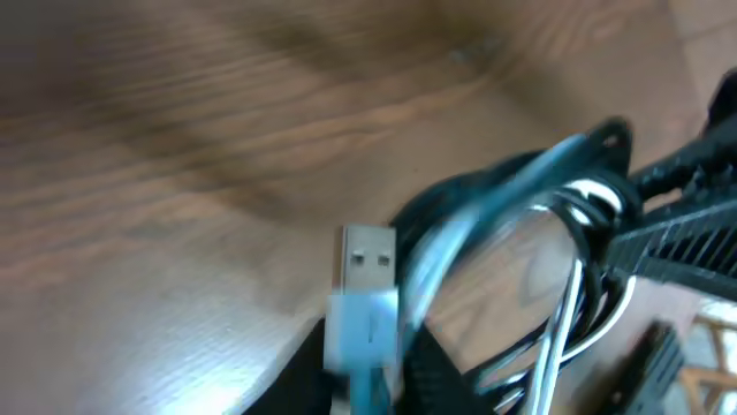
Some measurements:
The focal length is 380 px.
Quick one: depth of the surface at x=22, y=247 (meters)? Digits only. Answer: 0.197
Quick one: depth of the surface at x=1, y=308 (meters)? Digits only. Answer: 0.192
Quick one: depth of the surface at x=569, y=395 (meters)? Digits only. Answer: 0.410
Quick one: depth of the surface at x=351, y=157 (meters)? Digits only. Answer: 0.301
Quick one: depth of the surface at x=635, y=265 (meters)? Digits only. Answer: 0.120
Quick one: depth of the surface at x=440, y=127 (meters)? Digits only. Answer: 0.350
